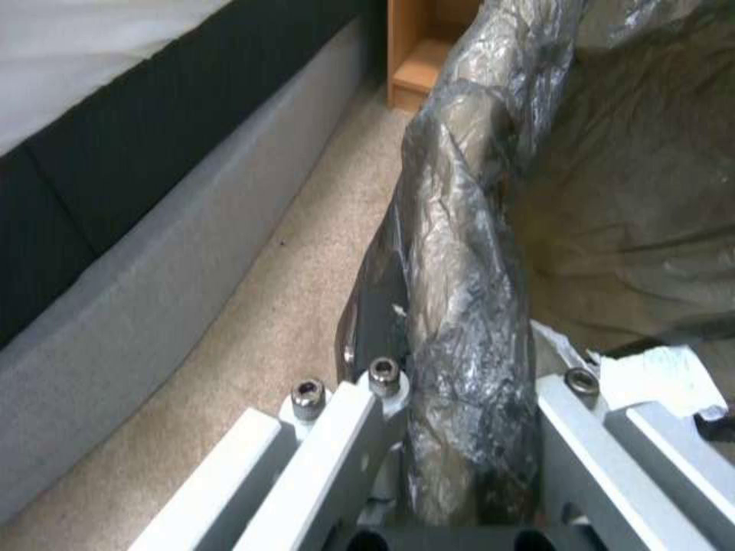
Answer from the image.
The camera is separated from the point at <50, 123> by thirty-five centimetres.
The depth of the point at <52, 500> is fifty-one centimetres.
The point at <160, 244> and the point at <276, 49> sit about thirty centimetres from each other.
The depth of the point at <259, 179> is sixty-six centimetres.
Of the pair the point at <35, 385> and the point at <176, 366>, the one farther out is the point at <176, 366>.
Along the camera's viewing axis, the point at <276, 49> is sixty centimetres out.
